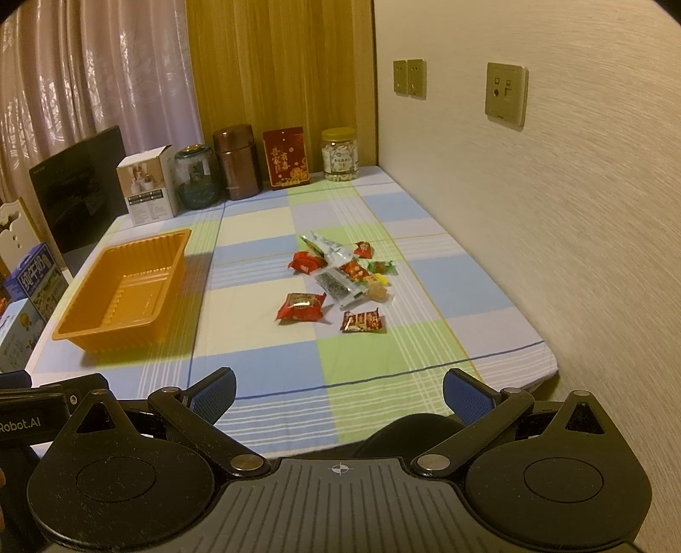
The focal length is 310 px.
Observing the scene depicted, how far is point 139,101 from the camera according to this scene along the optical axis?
1.226m

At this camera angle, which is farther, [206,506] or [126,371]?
[126,371]

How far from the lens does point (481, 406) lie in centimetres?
9.6

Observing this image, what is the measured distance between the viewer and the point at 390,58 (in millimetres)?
642

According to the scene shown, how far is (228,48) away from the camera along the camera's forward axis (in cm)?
62.2

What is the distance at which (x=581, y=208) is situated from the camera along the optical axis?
26.9cm

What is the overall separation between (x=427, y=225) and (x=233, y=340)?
442 millimetres

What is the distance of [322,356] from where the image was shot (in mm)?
389

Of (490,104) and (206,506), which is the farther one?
(490,104)

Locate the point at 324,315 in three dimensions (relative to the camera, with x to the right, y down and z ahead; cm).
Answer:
(-1.9, 3.0, 44.6)

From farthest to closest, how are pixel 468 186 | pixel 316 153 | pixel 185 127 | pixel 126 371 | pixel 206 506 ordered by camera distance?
pixel 185 127, pixel 316 153, pixel 468 186, pixel 126 371, pixel 206 506

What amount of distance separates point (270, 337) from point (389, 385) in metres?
0.173

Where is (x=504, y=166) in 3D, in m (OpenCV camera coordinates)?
(0.240, -0.186, 0.388)

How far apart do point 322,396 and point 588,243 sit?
13.77 inches

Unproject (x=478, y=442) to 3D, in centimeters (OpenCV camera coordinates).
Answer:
(3.2, 3.4, 6.3)

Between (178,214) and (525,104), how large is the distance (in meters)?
0.829

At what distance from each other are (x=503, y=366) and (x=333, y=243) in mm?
342

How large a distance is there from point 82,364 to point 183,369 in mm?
204

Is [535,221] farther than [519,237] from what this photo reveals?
No

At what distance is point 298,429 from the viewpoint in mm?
314

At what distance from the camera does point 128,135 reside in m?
1.331

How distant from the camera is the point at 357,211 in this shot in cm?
69.4

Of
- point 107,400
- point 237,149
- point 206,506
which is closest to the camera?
point 206,506
